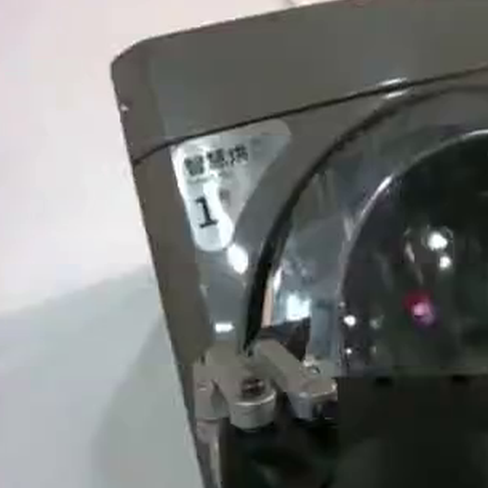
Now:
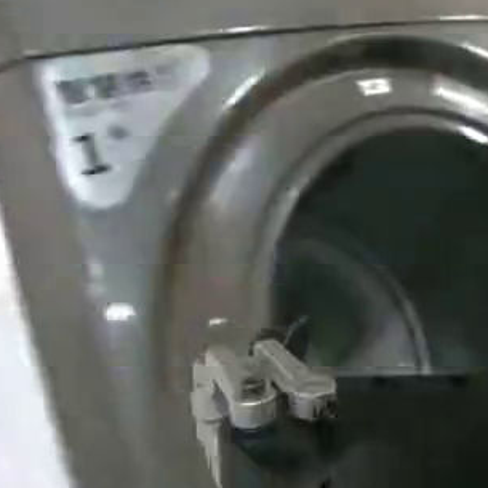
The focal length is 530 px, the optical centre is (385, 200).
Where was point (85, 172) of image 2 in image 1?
[202, 225]
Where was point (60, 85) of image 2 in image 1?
[186, 162]
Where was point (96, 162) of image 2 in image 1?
[209, 217]
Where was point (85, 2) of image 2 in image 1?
[205, 96]
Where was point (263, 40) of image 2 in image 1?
[336, 108]
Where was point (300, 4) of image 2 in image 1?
[370, 71]
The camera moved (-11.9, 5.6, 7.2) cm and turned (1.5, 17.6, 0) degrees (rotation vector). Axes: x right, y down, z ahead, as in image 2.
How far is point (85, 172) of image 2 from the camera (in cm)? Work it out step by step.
Match in image 1: (202, 225)
Lens distortion: small
Corrected for the turn = (202, 225) rotated by (-1.5, -17.6, 0) degrees = (-10, 245)
Shift in x = -10 - 85 = -95 px
Pixels from centre = -10 - 385 = -395 px
Depth = (focal length * move right - pixels from centre * move ahead) / shift = (530 * (-11.9) - (-395) * 7.2) / (-95) = (-6307 - (-2844)) / (-95) = -3463 / (-95) = 36.5 cm
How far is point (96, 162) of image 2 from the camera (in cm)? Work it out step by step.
Match in image 1: (209, 217)
Lens distortion: small
Corrected for the turn = (209, 217) rotated by (-1.5, -17.6, 0) degrees = (0, 235)
Shift in x = 0 - 96 = -96 px
Pixels from centre = 0 - 385 = -385 px
Depth = (focal length * move right - pixels from centre * move ahead) / shift = (530 * (-11.9) - (-385) * 7.2) / (-96) = (-6307 - (-2772)) / (-96) = -3535 / (-96) = 36.8 cm
